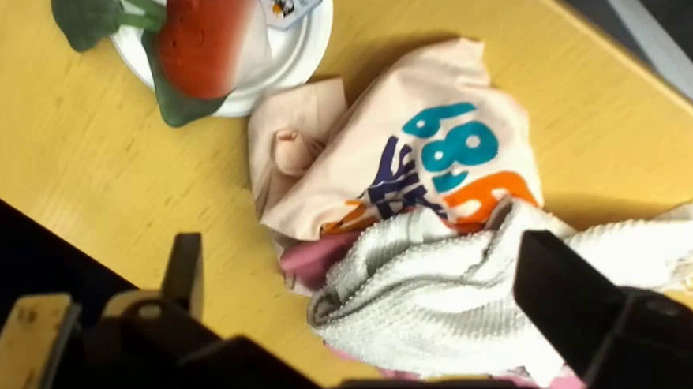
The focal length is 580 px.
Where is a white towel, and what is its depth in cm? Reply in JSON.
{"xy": [415, 309], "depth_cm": 39.7}
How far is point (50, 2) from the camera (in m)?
0.469
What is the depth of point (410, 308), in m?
0.397
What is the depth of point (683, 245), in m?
0.414
